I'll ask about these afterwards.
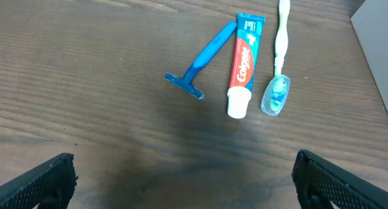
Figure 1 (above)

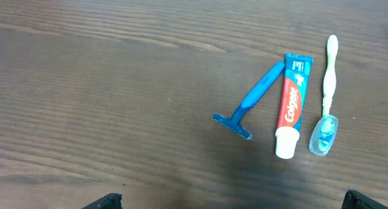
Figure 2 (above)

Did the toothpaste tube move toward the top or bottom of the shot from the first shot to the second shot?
bottom
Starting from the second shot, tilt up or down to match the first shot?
down
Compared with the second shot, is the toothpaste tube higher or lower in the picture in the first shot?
higher
